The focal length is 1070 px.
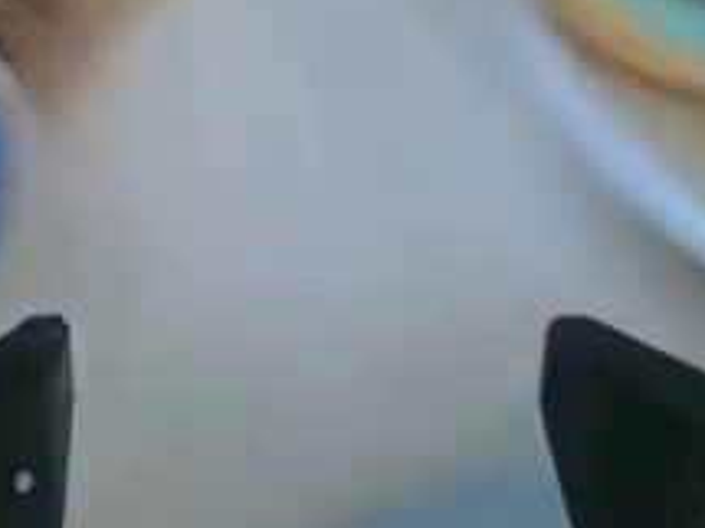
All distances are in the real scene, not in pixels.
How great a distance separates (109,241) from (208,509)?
0.047 m

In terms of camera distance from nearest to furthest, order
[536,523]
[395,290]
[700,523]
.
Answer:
1. [700,523]
2. [536,523]
3. [395,290]

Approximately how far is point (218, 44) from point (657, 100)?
0.076 meters

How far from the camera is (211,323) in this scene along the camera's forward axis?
0.567 ft

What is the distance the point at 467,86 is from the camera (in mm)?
198

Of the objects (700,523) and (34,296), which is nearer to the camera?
(700,523)

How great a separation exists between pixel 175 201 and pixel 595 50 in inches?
2.97

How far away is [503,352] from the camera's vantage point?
180 millimetres

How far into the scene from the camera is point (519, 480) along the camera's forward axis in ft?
0.508

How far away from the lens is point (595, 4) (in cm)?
18.3

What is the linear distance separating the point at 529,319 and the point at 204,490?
0.200 ft

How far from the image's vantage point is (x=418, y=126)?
0.193 metres

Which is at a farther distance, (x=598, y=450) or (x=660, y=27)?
(x=660, y=27)

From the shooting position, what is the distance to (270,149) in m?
0.186

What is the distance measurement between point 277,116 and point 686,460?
4.67 inches

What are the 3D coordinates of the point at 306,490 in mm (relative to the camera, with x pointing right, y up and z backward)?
(-8, -35, -165)

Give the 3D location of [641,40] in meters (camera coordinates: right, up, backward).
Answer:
(0.047, 0.037, -0.182)

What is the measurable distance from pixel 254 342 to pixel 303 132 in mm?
40

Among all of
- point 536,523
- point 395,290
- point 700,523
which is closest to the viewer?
point 700,523

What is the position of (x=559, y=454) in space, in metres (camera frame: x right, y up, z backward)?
(0.019, -0.018, -0.106)

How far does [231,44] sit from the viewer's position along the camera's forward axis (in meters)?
0.193

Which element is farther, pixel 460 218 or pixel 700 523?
pixel 460 218

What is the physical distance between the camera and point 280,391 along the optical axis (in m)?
0.171
